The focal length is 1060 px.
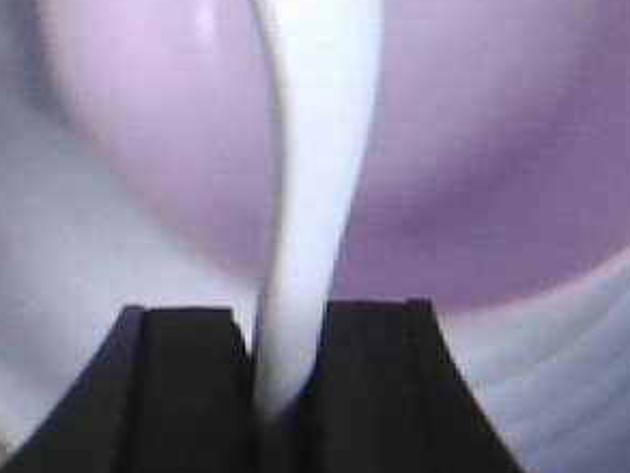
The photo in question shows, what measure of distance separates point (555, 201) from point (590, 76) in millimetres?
32

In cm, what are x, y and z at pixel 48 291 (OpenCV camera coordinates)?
(-5.7, 1.2, 23.0)

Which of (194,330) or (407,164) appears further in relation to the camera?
(407,164)

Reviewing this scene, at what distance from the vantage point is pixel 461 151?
242 mm

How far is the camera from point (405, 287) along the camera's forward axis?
208mm

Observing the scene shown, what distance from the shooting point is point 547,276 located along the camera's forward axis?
199 mm

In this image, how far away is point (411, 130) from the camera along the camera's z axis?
0.821 ft

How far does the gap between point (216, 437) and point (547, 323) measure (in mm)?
174

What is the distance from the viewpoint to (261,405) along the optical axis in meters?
0.100

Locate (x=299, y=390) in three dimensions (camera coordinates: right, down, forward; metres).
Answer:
(-0.001, 0.014, 0.102)

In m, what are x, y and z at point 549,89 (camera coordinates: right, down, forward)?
(0.052, -0.033, 0.237)

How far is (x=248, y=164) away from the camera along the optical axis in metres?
0.233

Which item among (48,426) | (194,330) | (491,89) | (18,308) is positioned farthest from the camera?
(491,89)

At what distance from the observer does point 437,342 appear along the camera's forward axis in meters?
0.107

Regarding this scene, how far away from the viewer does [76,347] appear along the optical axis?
8.99 inches

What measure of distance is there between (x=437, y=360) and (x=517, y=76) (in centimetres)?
15.2

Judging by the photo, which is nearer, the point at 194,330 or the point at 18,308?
the point at 194,330

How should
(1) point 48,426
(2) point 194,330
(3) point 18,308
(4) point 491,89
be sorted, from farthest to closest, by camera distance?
(4) point 491,89 > (3) point 18,308 > (2) point 194,330 > (1) point 48,426

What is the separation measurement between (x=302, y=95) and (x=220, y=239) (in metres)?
0.100

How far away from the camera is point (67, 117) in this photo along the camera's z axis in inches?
9.44

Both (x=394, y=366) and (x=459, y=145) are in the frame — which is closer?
(x=394, y=366)

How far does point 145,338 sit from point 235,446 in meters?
0.020

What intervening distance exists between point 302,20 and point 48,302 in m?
0.144
